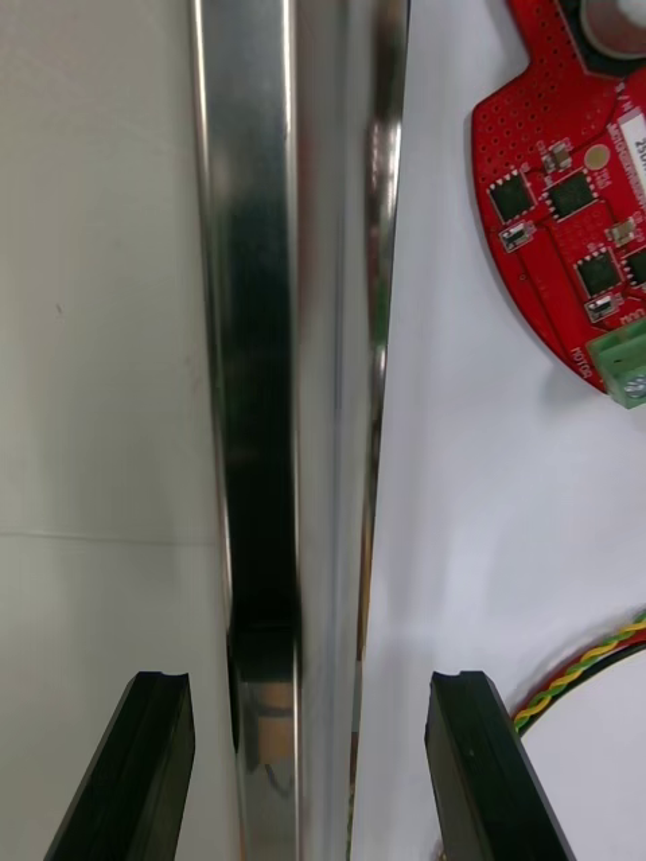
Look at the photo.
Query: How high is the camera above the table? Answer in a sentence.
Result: The camera is 0.095 m above the table.
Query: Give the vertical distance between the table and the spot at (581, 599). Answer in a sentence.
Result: Measured up from the table, the spot at (581, 599) is at 0.000 m.
